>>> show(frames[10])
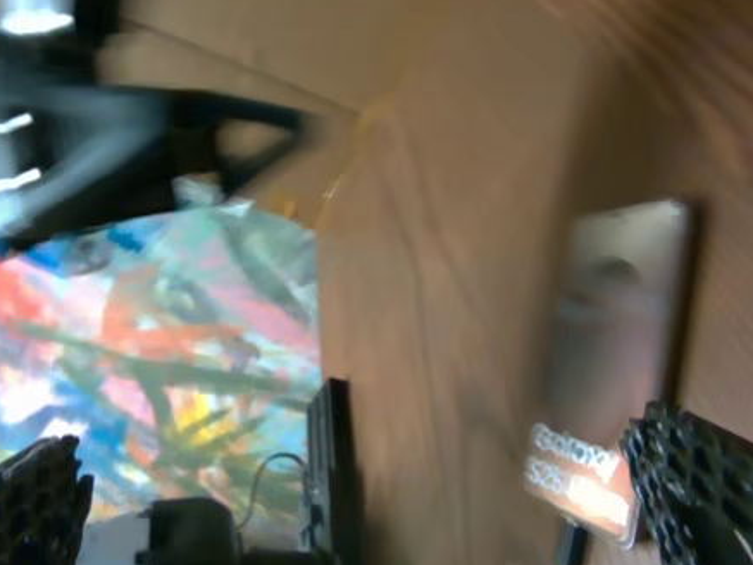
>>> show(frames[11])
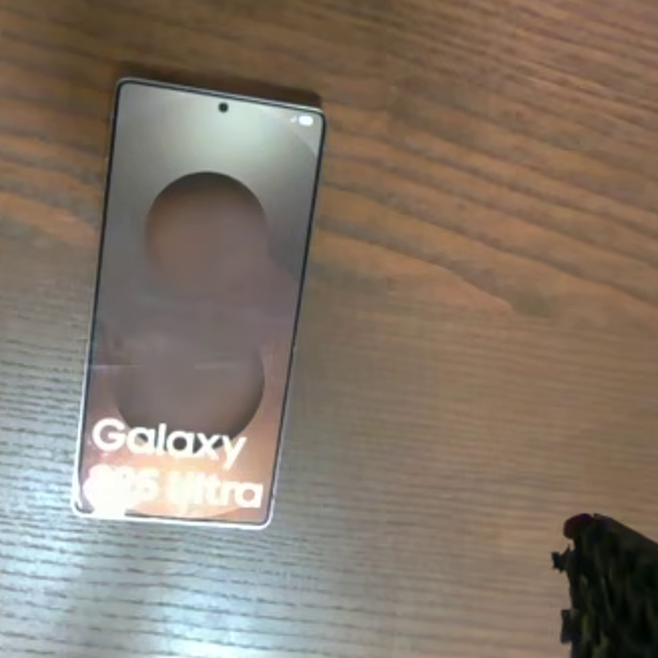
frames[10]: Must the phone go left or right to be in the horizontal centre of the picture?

Left

